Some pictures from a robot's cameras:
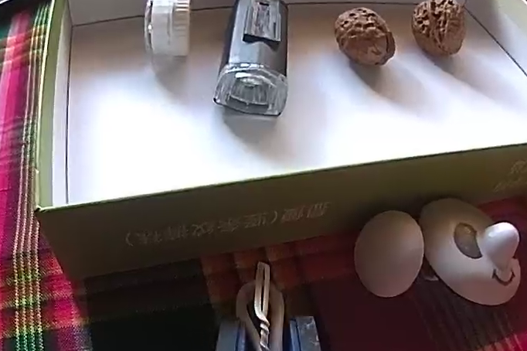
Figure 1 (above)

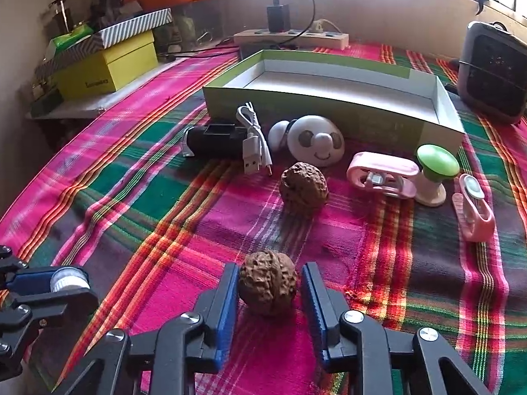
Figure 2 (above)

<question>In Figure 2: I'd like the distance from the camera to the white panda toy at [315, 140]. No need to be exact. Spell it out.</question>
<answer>seven inches</answer>
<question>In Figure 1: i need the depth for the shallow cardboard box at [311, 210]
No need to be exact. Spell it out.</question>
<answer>five inches</answer>
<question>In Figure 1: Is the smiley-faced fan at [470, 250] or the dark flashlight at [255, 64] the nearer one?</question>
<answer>the smiley-faced fan</answer>
